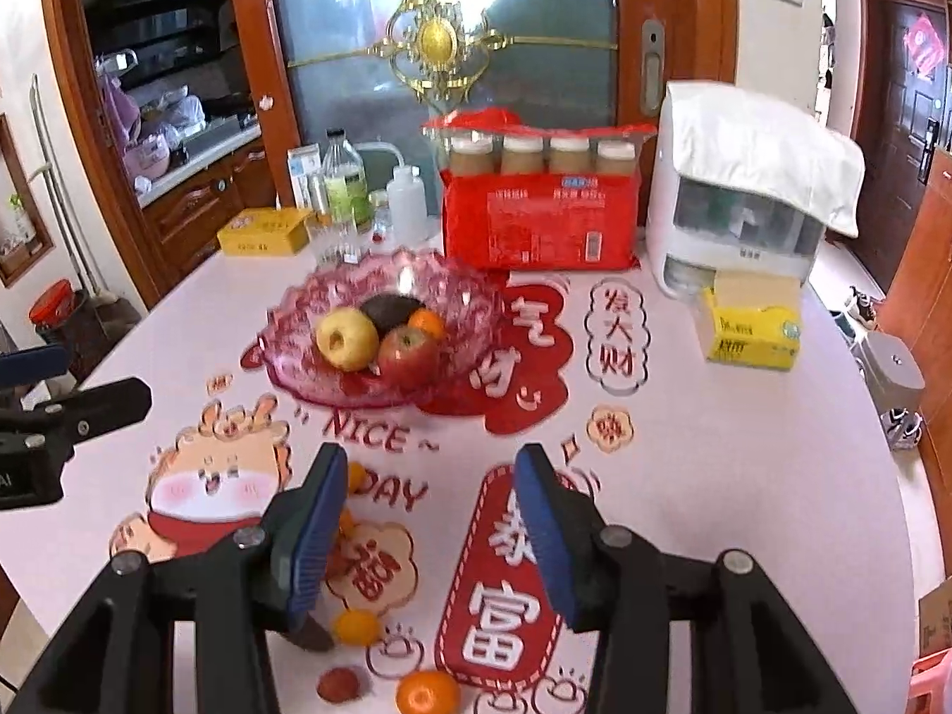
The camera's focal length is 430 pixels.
1. Is the red apple at 407,353 narrow enough to fit in the gripper, which opens to 5.1 centimetres? Return a boolean.
False
2. In which direction, left or right, would the yellow box at 258,232 need to slide to be horizontally centred in this wrist-camera image?
right
3. If someone dragged the yellow box at 258,232 to the red apple at 407,353, would that drag bring the object closer to the camera or farther from it?
closer
4. Taking the yellow box at 258,232 as the reference point, is the red apple at 407,353 to the right or to the left in the picture?
right
5. Given the red apple at 407,353, is the yellow box at 258,232 down or up from it in the picture?
up
